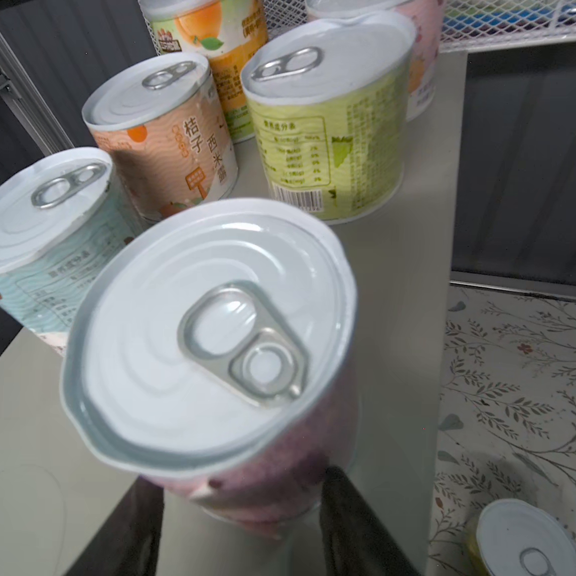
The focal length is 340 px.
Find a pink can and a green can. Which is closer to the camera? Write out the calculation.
Pink can: at (172, 417), depth ≈ 6.9 cm
Green can: at (326, 80), depth ≈ 13.7 cm
Comparison: 6.9 < 13.7
Closer: pink can
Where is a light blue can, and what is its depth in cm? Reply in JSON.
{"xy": [38, 239], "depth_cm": 12.8}
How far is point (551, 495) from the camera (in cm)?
35.5
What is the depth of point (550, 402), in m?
0.403
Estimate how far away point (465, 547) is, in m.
0.349
